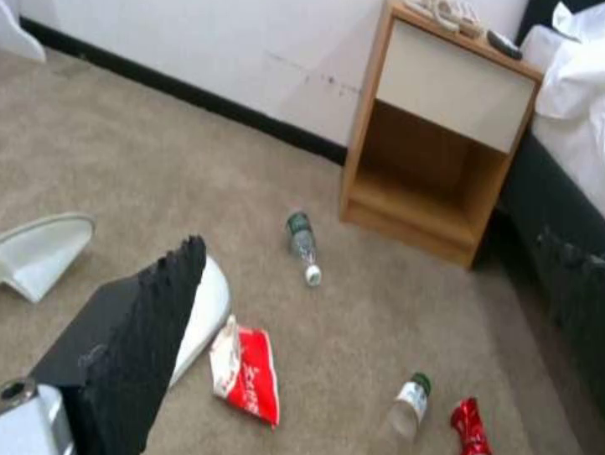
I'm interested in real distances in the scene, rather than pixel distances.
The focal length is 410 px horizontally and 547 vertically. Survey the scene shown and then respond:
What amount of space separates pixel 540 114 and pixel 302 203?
0.627m

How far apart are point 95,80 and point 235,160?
505 mm

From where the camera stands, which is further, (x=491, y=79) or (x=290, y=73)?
(x=290, y=73)

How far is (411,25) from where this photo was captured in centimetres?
93.0

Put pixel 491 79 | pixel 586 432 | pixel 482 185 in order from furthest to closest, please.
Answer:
pixel 482 185, pixel 491 79, pixel 586 432

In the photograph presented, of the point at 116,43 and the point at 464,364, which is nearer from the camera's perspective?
the point at 464,364

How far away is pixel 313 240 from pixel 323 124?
521 mm

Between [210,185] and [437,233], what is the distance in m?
0.627

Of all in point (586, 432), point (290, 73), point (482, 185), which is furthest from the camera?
point (290, 73)

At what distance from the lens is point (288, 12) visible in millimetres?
1277

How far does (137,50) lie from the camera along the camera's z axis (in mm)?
1394

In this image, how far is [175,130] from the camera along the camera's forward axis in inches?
49.26

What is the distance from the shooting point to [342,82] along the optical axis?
1.328 metres

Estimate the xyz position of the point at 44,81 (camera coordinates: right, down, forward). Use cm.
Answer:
(-72.8, -30.8, 124.0)

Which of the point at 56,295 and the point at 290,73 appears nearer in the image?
the point at 56,295

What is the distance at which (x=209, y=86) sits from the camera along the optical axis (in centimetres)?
140.2

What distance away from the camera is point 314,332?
0.809 meters

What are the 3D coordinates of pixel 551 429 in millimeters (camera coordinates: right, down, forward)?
(514, 312, 778)

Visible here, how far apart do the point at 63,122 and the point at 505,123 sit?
1125mm

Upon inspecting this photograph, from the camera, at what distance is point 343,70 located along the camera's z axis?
1.313m

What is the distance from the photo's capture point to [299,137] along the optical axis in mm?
1407

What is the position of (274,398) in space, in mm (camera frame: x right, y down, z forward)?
(-44, 205, 649)

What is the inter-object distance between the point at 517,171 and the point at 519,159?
0.024 meters
